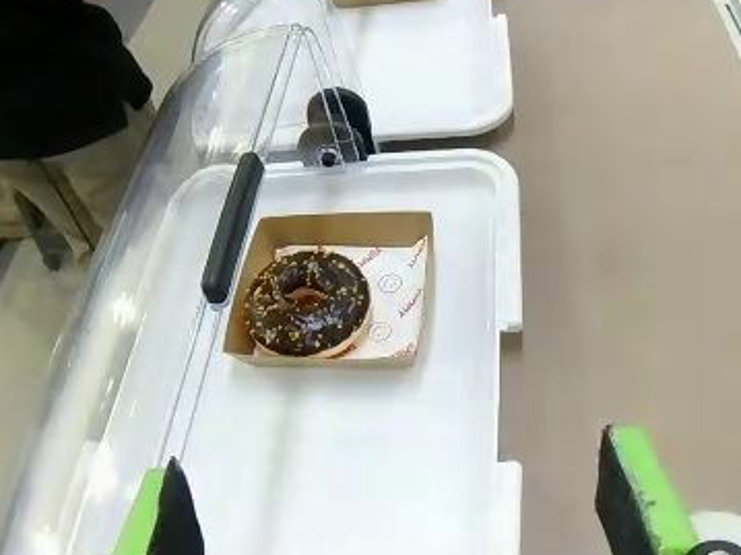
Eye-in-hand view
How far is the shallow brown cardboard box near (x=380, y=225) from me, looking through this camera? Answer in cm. 58.7
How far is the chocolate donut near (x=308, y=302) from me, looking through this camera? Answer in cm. 54.6
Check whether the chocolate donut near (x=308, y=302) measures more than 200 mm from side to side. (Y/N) N
